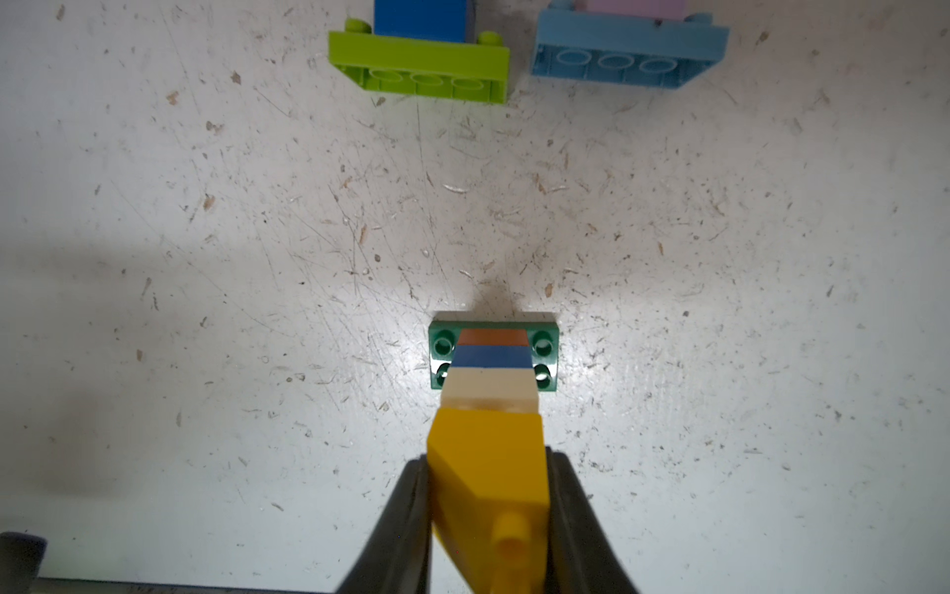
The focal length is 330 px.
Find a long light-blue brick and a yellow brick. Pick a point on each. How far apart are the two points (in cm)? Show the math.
Long light-blue brick: pixel (629, 50), depth ≈ 11.8 cm
Yellow brick: pixel (486, 441), depth ≈ 8.5 cm
Difference in the image plane ≈ 12.6 cm
Depth difference = 11.8 - 8.5 = 3.3 cm
Total distance = √(difference in the image plane² + depth difference²) = √(12.6² + 3.3²) = 13.0 cm
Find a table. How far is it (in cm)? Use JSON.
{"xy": [206, 231], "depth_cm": 16.8}
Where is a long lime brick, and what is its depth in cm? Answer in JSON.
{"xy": [419, 65], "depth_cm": 12.2}
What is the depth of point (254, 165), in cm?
16.0
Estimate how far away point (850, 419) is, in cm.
17.9
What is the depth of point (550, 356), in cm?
16.5
